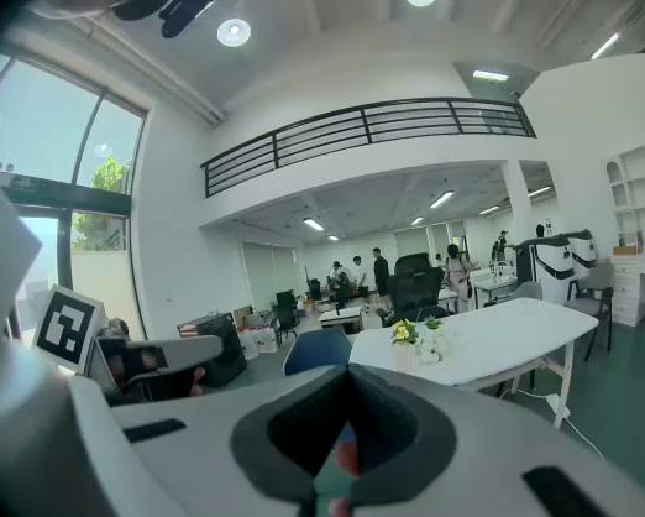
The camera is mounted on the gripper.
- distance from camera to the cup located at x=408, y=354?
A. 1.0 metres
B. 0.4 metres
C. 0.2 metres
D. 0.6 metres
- D. 0.6 metres
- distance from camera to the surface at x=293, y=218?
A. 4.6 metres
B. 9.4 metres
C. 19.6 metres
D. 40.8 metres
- A. 4.6 metres
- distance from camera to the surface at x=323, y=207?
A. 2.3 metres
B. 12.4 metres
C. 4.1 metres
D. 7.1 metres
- C. 4.1 metres
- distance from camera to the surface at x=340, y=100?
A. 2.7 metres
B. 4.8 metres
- A. 2.7 metres
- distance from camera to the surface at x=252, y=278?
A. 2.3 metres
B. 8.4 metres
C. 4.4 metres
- C. 4.4 metres
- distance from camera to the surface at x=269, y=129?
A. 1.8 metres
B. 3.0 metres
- B. 3.0 metres
